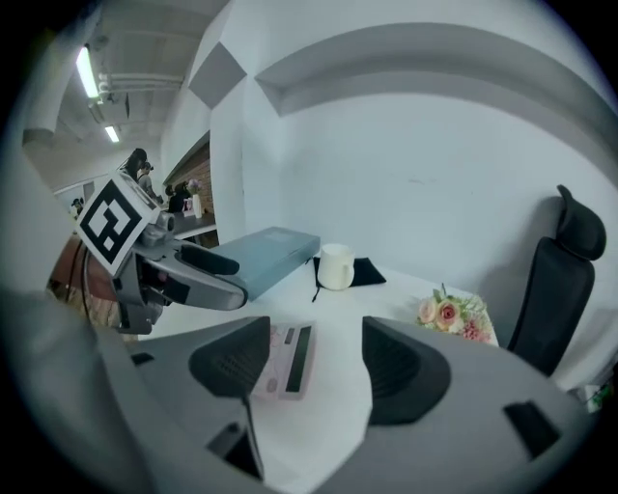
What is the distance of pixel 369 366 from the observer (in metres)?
0.076

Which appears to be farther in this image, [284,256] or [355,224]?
[355,224]

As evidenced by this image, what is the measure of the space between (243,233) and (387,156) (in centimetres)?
64.4

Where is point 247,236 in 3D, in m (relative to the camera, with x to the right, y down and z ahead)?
(-0.242, -0.032, 0.514)

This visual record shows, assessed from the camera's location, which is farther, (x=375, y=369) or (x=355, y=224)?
(x=355, y=224)

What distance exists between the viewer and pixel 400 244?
1.465ft

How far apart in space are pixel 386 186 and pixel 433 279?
0.348m

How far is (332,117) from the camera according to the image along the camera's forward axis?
434 mm

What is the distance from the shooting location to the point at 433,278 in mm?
402

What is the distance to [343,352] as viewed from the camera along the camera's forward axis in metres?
0.208

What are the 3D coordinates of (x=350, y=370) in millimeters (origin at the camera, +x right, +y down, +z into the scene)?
(57, 192, 180)

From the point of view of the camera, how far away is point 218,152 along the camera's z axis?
59.9cm

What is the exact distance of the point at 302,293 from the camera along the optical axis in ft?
1.128

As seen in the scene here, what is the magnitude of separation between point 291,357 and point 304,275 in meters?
0.235

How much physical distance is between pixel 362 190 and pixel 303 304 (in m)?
0.408

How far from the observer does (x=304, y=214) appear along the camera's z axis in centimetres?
63.9

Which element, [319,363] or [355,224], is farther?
[355,224]

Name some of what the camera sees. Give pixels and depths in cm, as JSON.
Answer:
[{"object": "calculator", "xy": [280, 362], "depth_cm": 19.0}]
